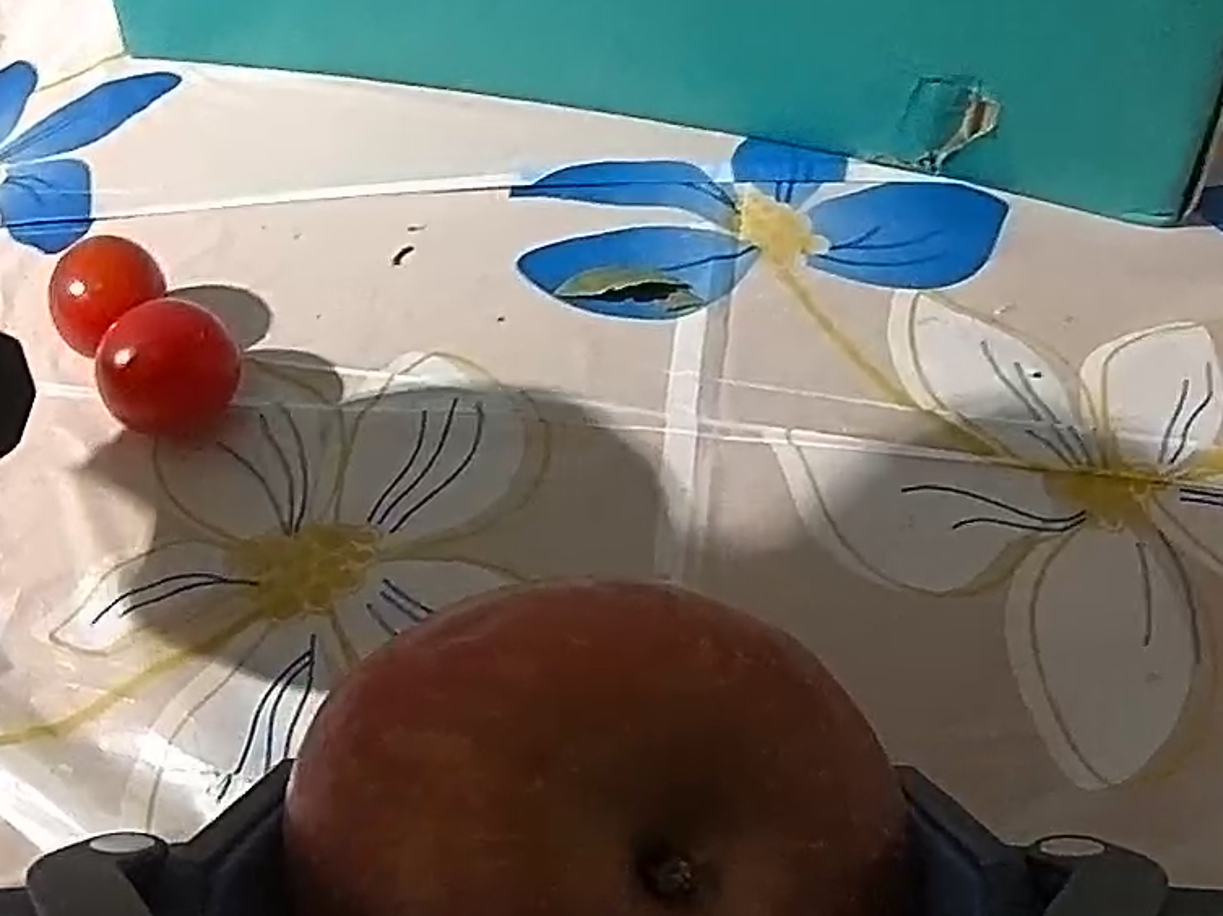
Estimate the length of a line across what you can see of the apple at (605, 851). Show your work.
True span ≈ 5.7 cm
Edge pixels: (285, 851), (905, 851)
Span in the image = 905 - 285 = 620 px
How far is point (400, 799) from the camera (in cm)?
10.1
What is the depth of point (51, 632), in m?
0.19
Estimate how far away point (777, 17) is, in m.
0.24
